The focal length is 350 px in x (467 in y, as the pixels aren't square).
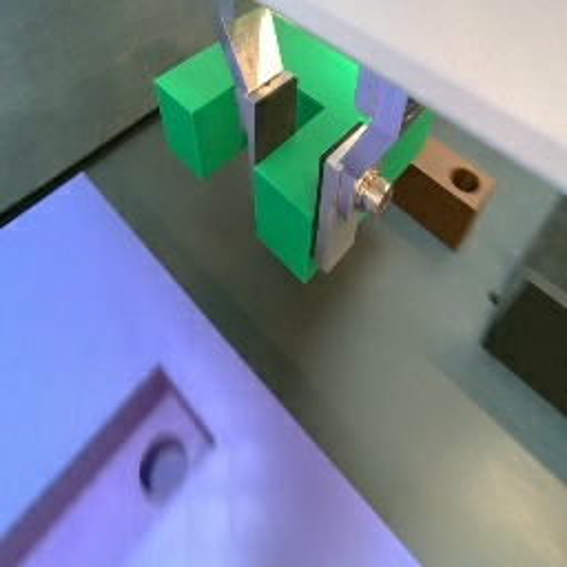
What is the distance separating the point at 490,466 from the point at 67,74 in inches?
12.96

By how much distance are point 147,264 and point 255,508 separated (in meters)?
0.092

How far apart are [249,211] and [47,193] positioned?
0.486ft

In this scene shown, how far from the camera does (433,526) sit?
162mm

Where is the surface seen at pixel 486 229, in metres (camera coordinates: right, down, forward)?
(0.151, -0.031, 0.248)

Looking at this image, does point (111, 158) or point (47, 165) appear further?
point (111, 158)

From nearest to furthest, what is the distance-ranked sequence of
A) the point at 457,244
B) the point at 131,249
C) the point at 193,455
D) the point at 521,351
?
the point at 193,455 < the point at 131,249 < the point at 521,351 < the point at 457,244

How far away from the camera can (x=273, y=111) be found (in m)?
0.137

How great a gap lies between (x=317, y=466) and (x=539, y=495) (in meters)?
0.129

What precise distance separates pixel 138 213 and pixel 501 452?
0.248 metres

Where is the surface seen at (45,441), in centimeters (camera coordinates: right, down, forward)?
(-8.2, 4.2, 12.2)

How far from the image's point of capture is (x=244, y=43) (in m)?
0.124

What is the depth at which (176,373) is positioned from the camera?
0.135 metres

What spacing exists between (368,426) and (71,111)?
0.260 m

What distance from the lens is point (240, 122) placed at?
18.4 cm

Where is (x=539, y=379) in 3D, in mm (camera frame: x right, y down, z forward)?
(144, 39, 188)

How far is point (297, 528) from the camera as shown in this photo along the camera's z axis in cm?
11.2

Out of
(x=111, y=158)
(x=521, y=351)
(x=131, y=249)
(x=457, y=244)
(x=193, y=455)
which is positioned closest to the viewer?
(x=193, y=455)

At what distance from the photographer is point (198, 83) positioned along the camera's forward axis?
17.1 centimetres

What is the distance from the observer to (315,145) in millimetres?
150

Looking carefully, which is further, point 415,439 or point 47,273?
point 415,439

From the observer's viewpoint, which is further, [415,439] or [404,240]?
[404,240]

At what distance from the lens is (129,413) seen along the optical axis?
0.136m
